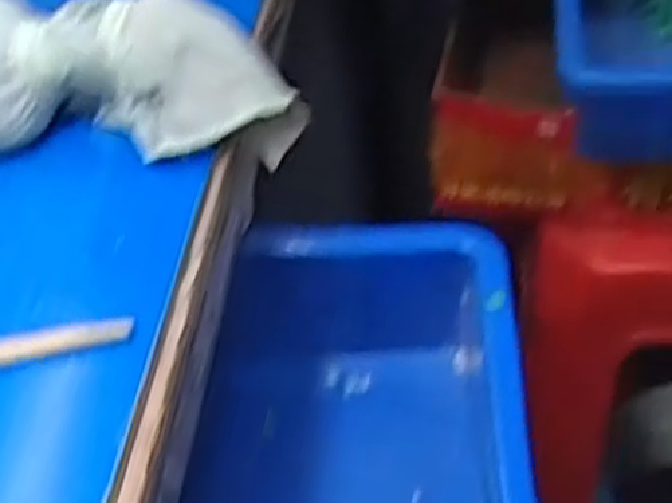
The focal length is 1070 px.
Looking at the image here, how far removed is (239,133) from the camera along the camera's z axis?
0.395 m

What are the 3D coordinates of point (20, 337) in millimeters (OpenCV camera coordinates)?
(-99, 27, 339)

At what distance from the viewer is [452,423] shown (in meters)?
0.483

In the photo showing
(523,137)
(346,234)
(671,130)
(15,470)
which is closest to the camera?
(15,470)

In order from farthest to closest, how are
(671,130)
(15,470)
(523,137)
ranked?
1. (523,137)
2. (671,130)
3. (15,470)

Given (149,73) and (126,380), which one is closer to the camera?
(126,380)

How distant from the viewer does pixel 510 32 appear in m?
0.896

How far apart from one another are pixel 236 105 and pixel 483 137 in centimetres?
34.2

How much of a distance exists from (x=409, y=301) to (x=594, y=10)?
1.164 ft

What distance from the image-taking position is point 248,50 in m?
0.399

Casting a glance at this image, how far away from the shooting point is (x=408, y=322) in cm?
49.3

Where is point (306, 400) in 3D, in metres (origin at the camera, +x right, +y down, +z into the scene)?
(-0.013, 0.067, 0.485)

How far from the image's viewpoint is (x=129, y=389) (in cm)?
32.9

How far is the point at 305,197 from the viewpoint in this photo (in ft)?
3.563

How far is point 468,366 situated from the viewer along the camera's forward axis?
498mm

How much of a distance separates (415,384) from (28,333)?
20.7 centimetres

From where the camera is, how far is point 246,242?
0.449 metres

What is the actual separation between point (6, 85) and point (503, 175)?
0.412 meters

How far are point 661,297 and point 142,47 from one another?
459 mm

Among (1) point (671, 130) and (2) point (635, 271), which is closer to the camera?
(1) point (671, 130)

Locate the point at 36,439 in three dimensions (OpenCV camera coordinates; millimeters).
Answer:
(-89, 56, 319)

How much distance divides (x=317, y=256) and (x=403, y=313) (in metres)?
0.056
